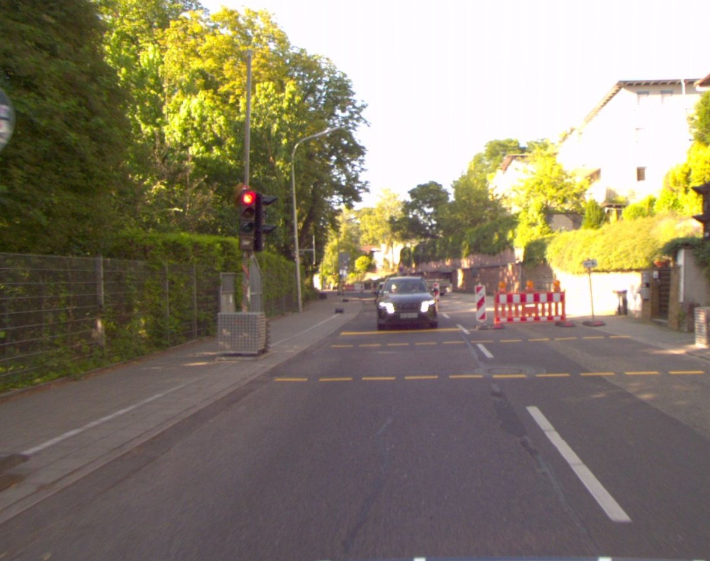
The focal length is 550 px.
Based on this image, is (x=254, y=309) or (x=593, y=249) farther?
(x=593, y=249)

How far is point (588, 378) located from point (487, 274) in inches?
1412

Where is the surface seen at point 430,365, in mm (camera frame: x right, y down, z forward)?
(1499, 1618, 10207)

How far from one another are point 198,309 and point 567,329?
10164 mm

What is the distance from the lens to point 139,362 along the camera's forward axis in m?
11.1

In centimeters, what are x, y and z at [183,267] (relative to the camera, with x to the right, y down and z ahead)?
(-388, -30, 1348)

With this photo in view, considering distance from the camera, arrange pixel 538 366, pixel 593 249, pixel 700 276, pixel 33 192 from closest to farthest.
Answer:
pixel 33 192 < pixel 538 366 < pixel 700 276 < pixel 593 249

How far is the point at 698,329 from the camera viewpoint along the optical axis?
10.1 m

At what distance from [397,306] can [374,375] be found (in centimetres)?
678

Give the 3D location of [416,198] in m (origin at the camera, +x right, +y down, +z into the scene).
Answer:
(9.04, -11.24, 74.99)

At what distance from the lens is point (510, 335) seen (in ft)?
47.7

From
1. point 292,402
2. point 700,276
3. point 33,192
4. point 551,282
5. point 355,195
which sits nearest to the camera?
point 292,402

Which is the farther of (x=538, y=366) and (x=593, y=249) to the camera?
(x=593, y=249)

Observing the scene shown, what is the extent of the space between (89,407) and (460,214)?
47.7 m

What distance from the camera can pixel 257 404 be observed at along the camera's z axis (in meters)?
7.67

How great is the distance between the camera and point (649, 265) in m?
15.9

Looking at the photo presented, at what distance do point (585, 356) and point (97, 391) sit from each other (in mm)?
8471

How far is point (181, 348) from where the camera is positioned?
44.7 ft

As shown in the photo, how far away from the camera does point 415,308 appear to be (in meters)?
16.3

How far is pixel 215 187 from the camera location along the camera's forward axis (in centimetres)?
2474

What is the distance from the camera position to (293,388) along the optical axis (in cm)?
873

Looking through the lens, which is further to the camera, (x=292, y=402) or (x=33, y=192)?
(x=33, y=192)

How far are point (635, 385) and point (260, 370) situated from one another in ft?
20.9
